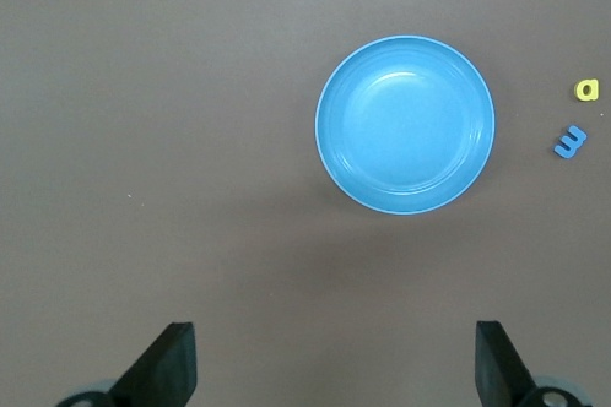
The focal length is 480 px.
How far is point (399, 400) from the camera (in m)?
0.599
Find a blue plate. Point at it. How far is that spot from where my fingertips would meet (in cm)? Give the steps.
Where the fingertips would meet: at (337, 332), depth ≈ 16.4 cm
Blue plate: at (405, 109), depth ≈ 53.6 cm
Ahead = object depth - fingertip depth = 53.6 - 16.4 = 37.2 cm
Right of the fingertips ≈ 5.4 cm
Down from the fingertips ≈ -11.0 cm
Total distance = √(ahead² + right² + down²) = √(37.2² + 5.4² + (-11.0)²) = 39.2 cm
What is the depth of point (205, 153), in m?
0.541
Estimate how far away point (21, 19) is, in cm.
51.1
